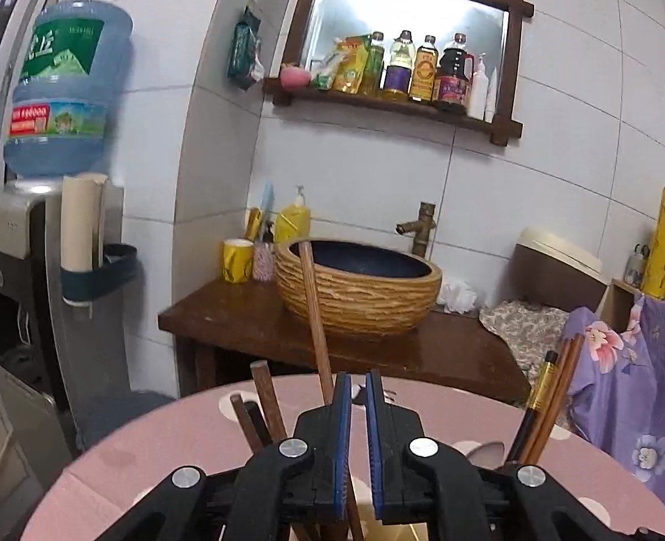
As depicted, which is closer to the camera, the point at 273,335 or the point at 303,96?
the point at 273,335

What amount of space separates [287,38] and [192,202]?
60.7 centimetres

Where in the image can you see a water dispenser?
(20, 264)

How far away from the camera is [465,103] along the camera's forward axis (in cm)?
79.5

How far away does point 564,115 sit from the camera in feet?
2.745

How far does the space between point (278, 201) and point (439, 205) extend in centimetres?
48.3

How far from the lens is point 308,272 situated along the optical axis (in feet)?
0.520

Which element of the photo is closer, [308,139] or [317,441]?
[317,441]

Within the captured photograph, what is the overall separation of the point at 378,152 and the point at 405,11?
0.484m

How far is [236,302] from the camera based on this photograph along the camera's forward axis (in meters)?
0.787

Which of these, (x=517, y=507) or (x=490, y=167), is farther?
(x=490, y=167)

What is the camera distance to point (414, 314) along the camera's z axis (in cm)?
67.5

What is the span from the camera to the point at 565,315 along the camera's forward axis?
2.319 ft

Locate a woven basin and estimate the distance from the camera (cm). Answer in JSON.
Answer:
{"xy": [357, 285], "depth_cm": 61.7}

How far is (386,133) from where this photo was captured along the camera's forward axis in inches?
37.40

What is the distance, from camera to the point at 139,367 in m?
0.790

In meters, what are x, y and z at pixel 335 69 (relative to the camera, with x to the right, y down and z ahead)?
(0.000, -0.559, 0.846)

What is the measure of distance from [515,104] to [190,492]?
1.137 m

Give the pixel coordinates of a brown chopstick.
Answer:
(313, 320)

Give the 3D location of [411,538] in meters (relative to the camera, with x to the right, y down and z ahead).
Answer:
(0.043, 0.153, 0.151)
